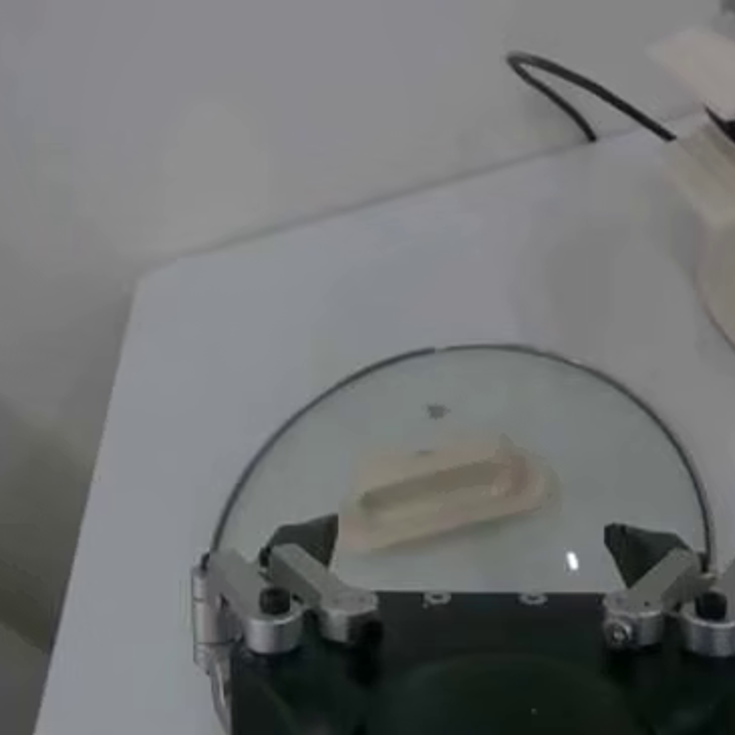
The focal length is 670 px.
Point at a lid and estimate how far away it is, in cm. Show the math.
Pixel: (468, 405)
Edge pixels: (248, 469), (691, 469)
Size in the image = 691 − 248 = 443 px
Actual size ≈ 26.6 cm
Depth = focal length × actual size / size in the image = 670 × 26.6 / 443 = 40.2 cm
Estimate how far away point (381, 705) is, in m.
0.130
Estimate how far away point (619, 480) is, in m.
0.365
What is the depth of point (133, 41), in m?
0.494
